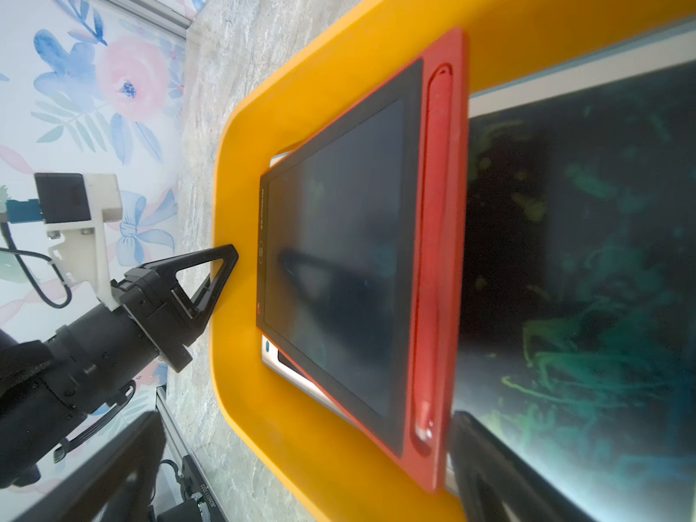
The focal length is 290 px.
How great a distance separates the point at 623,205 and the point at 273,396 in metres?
0.271

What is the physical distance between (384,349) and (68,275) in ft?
0.745

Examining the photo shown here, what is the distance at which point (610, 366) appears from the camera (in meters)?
0.131

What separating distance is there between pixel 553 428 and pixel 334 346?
10.8 centimetres

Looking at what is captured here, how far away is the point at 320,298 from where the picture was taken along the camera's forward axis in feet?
0.648

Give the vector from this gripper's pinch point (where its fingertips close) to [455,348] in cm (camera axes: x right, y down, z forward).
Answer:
(4.9, -2.2, 1.6)

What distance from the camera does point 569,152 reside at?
0.141m

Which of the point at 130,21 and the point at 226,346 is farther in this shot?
the point at 130,21

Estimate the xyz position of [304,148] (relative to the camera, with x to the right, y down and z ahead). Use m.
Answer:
(-0.034, -0.078, 0.215)

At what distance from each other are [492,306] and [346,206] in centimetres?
9.1

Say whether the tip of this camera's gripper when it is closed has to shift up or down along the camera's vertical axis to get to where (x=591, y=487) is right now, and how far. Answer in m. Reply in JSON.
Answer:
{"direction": "down", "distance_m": 0.035}

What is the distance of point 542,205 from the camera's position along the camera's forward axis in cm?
14.7

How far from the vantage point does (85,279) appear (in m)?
0.194

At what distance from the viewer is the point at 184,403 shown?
0.521 m

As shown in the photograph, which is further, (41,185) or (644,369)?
(41,185)

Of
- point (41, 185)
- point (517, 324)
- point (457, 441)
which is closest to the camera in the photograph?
point (457, 441)

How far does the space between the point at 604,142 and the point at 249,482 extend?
0.438m

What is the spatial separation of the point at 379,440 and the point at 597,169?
5.65 inches

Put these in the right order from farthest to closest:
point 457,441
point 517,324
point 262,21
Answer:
point 262,21 > point 517,324 > point 457,441

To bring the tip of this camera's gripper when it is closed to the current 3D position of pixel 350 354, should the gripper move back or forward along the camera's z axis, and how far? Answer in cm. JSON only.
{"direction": "forward", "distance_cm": 7.2}

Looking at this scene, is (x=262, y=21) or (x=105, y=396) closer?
(x=105, y=396)

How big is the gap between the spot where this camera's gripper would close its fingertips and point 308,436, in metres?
0.161

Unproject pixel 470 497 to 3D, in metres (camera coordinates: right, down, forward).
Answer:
(0.033, 0.061, 0.086)

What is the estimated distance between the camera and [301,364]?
8.61 inches

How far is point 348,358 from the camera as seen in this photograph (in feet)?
0.552

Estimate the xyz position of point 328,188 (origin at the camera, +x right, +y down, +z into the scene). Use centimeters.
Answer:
(-1.4, -4.4, 18.9)

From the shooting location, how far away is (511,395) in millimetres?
152
